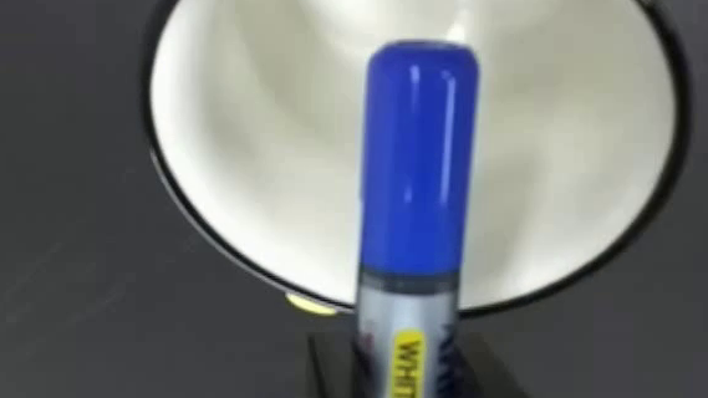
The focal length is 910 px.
The image puts point (438, 157) at a depth of 0.146m.
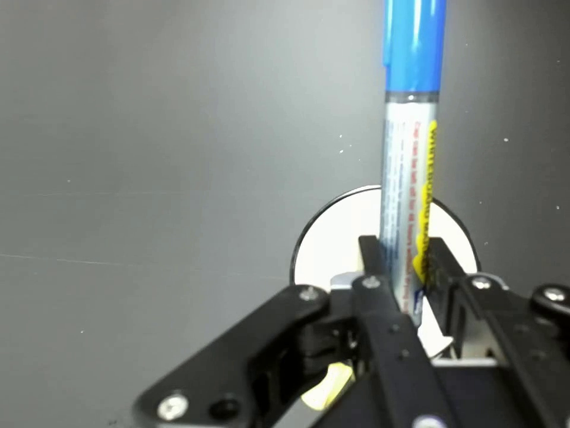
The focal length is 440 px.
The image puts the marker @ (409, 160) at a depth of 0.142m.
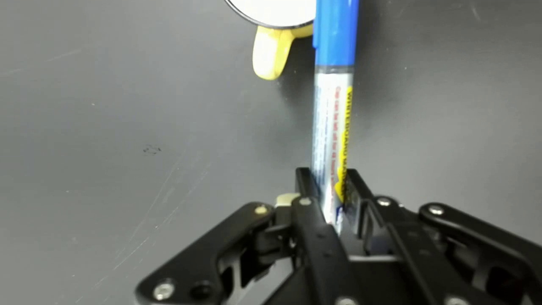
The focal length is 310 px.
The image puts the blue cap @ (336, 34) at a depth of 0.137m.
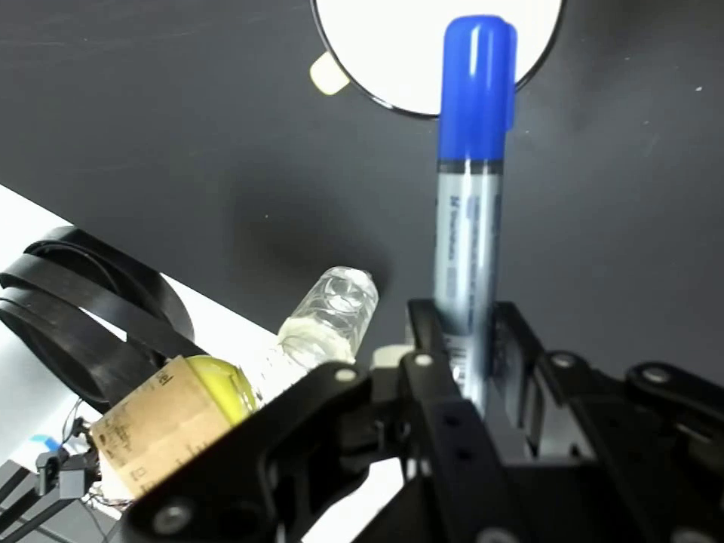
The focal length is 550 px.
The image puts point (517, 351) at a depth of 0.140m.
